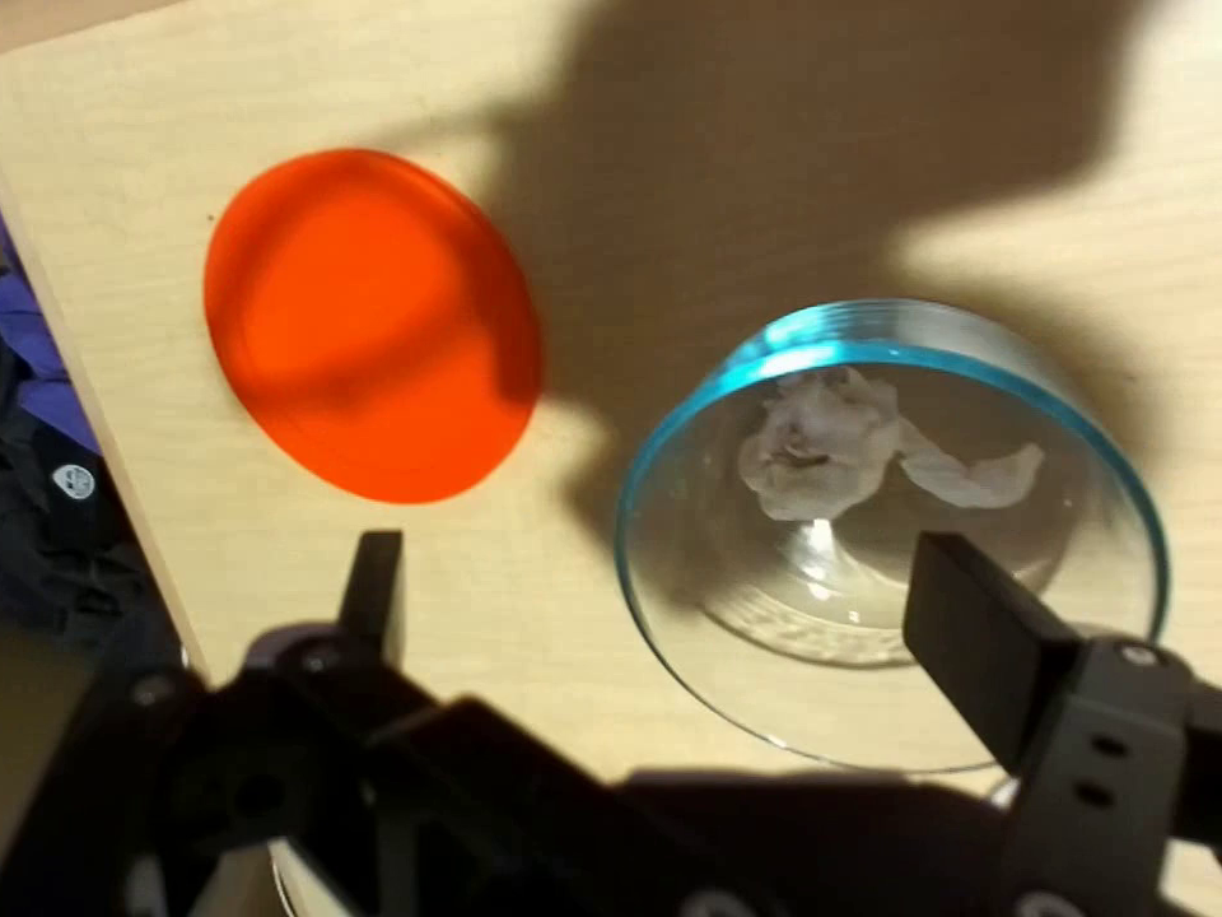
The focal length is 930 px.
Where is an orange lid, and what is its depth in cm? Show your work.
Location: (372, 322)
Endpoints: (241, 191), (506, 455)
Apparent span = sqrt((506 - 241)^2 + (455 - 191)^2) = 374 px
Real span: about 15.2 cm
Distance from the camera = focal length * real span / apparent span = 930 * 15.2 / 374 = 37.8 cm
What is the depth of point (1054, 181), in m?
0.272
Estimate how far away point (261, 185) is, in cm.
37.4
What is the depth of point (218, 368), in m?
0.439
